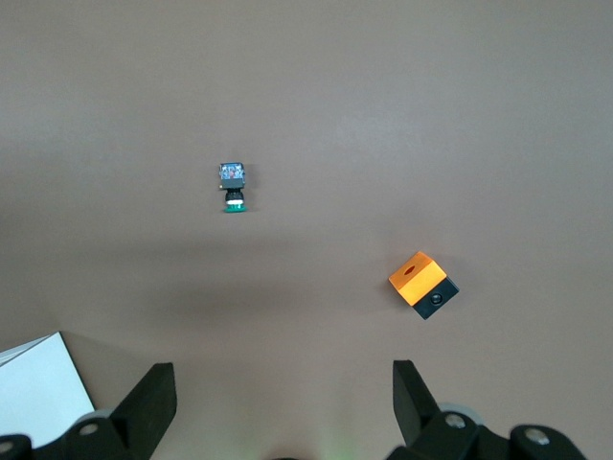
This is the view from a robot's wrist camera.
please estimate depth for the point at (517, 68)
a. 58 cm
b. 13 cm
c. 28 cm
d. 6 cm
a
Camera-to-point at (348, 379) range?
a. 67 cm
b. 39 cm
a
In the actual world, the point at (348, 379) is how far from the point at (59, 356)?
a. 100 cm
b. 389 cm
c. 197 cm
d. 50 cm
d
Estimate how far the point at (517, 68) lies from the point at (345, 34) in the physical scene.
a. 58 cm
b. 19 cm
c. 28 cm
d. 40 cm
c
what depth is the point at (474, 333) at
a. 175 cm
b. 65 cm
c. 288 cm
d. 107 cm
b
